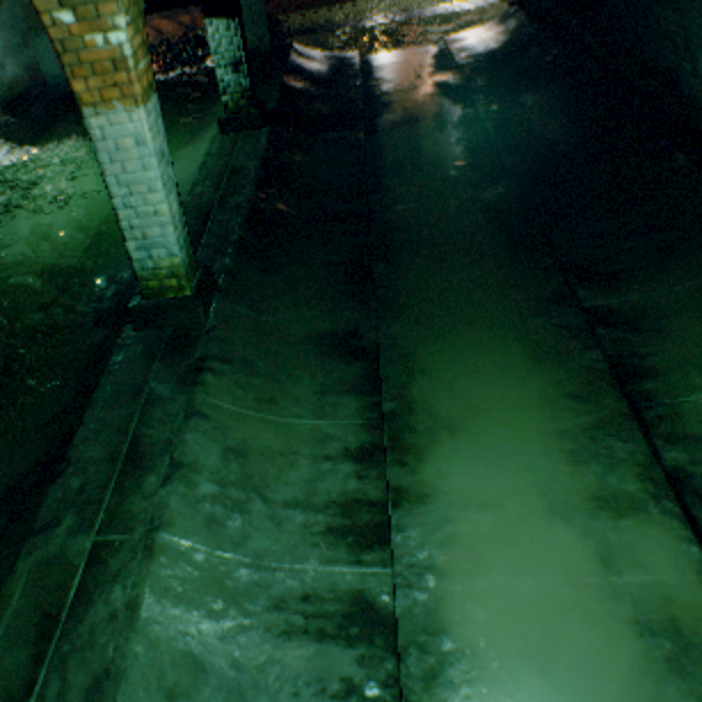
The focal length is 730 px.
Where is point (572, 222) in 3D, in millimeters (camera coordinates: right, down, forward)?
(2072, -1264, 7336)

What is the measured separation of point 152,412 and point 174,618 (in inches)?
64.6

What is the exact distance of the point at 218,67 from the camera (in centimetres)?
955

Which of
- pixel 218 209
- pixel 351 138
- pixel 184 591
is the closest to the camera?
pixel 184 591

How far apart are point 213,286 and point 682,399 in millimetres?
3620

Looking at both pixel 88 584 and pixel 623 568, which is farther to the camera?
pixel 623 568

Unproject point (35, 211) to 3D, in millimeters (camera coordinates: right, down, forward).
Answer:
(-4526, -2005, 9809)

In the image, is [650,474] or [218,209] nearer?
[650,474]

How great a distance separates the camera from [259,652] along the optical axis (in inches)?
150

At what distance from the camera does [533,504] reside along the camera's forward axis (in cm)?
472

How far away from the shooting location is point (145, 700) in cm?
340

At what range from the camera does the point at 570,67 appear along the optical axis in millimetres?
10404

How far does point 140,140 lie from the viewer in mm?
5066

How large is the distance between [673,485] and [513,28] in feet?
35.0

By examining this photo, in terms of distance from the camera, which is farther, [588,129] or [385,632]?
[588,129]

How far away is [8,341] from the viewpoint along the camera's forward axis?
6953mm

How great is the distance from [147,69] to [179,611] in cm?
367

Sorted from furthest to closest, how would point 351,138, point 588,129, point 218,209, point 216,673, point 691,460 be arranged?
1. point 351,138
2. point 588,129
3. point 218,209
4. point 691,460
5. point 216,673

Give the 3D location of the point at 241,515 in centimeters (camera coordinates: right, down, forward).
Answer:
(-69, 98, 446)

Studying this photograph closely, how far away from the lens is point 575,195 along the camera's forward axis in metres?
7.79

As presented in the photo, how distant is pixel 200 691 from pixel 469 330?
3.70 meters

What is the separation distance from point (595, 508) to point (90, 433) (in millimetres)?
3252

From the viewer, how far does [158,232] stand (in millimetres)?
5509
